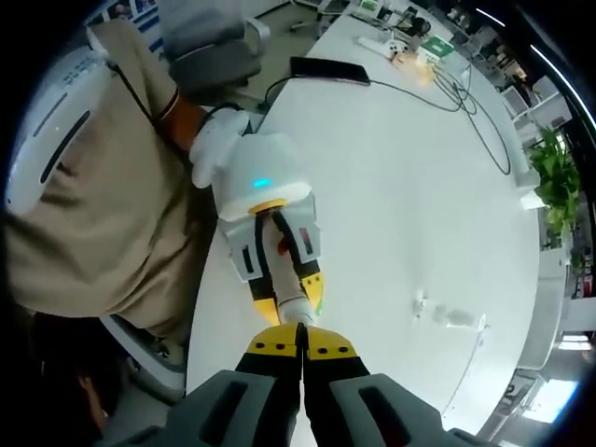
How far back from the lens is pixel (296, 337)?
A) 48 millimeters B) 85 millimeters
B
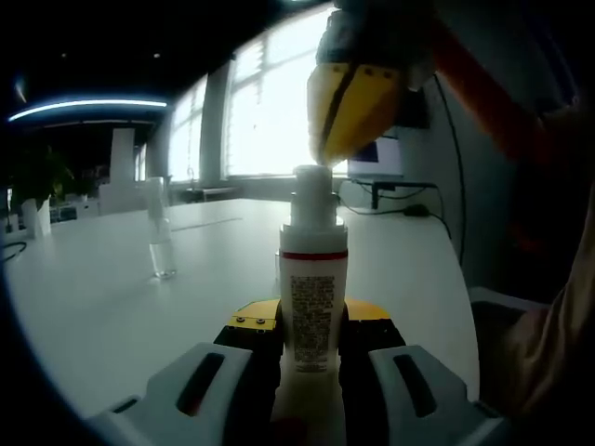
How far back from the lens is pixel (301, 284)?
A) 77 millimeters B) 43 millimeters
A
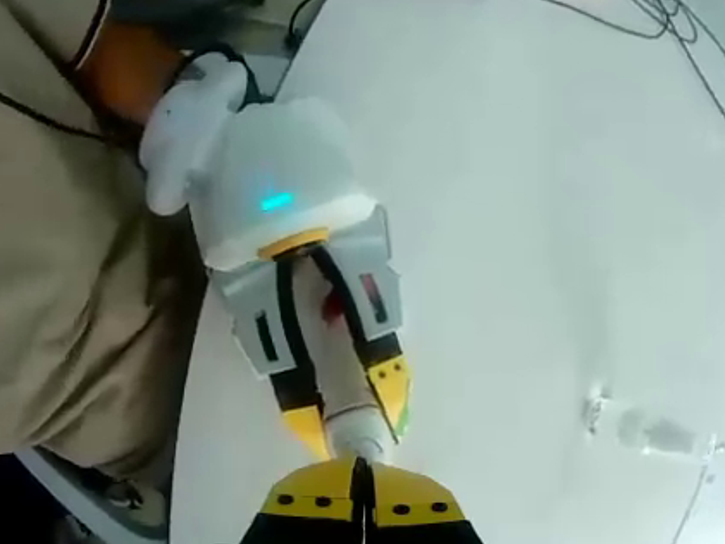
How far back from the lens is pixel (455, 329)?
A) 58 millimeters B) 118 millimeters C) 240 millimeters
C
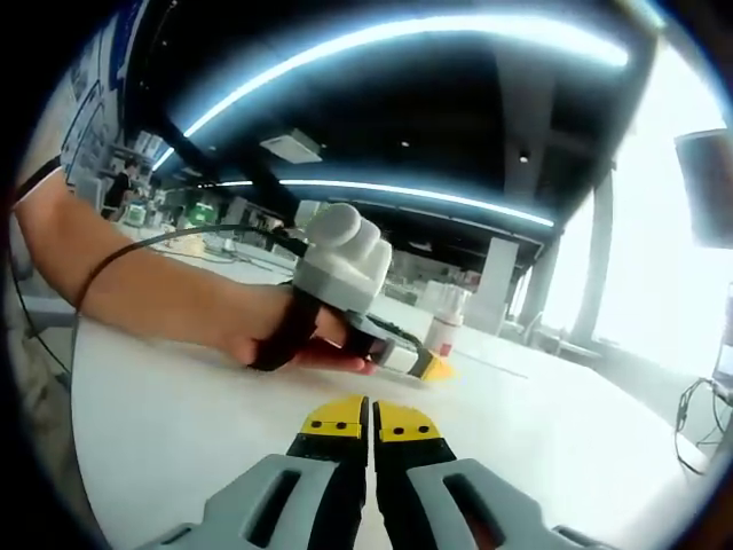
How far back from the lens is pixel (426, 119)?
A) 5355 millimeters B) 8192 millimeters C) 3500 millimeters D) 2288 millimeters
D
